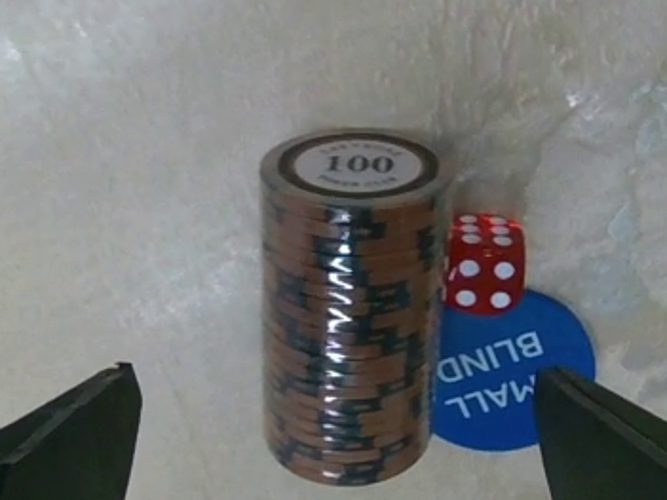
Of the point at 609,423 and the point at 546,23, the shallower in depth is the point at 609,423.
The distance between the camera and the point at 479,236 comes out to 0.184m.
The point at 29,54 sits 0.183m from the camera.
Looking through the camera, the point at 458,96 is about 0.180m away.
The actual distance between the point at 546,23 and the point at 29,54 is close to 0.114m.
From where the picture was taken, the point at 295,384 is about 0.176m away.
